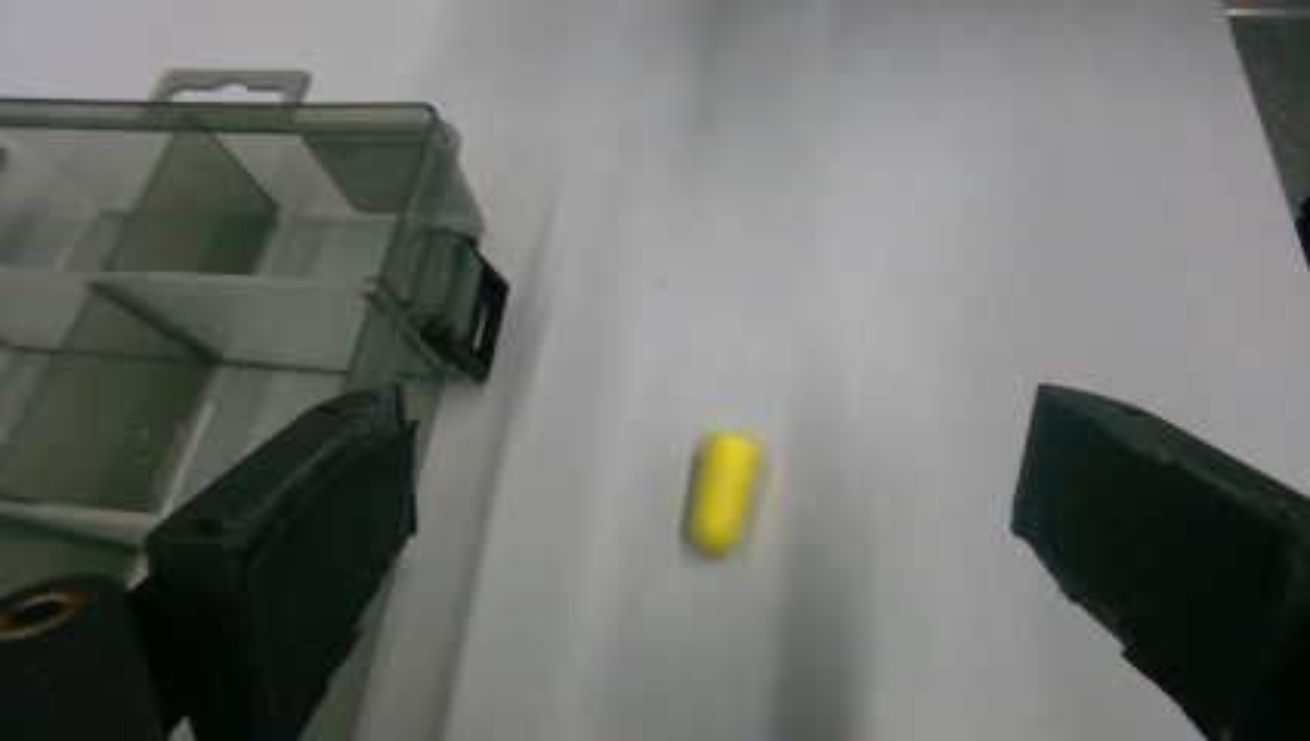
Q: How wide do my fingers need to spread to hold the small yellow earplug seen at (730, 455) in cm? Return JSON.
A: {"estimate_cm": 1.2}
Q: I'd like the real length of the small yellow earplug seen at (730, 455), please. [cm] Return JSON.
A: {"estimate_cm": 2.5}
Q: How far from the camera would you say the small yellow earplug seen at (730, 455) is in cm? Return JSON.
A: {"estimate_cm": 14.4}
